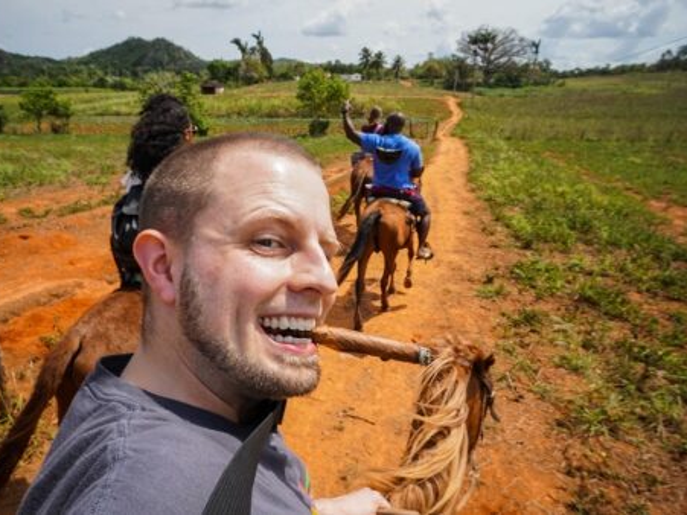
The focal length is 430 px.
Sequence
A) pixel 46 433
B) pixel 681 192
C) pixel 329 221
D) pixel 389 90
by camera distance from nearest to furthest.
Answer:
pixel 329 221 < pixel 46 433 < pixel 681 192 < pixel 389 90

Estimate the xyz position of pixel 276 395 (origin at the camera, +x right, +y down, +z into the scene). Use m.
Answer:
(-0.20, 0.40, 1.24)

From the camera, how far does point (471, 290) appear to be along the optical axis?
8029mm

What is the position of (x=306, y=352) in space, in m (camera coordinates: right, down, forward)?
(-0.12, 0.29, 1.31)

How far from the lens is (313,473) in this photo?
4098 mm

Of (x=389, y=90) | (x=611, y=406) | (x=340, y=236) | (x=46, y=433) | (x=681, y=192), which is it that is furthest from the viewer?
(x=389, y=90)

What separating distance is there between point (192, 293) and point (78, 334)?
220 cm

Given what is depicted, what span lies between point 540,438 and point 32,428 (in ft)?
15.4

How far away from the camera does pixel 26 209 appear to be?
11522 mm

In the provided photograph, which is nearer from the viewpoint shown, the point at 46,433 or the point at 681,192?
the point at 46,433

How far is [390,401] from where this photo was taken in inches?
201

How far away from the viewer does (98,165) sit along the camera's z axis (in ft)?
66.7

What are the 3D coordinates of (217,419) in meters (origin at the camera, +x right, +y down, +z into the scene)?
(-0.35, 0.44, 1.14)

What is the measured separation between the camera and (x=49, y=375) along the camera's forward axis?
2750 mm

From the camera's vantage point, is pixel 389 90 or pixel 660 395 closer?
pixel 660 395

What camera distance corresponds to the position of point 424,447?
5.57ft

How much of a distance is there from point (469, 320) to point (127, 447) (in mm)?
6569

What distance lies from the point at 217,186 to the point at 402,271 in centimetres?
778

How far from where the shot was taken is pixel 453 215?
1230 cm

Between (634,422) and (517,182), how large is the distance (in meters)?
12.3

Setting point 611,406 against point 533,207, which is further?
point 533,207

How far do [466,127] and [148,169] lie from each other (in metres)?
34.9

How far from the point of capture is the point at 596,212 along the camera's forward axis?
1300 cm
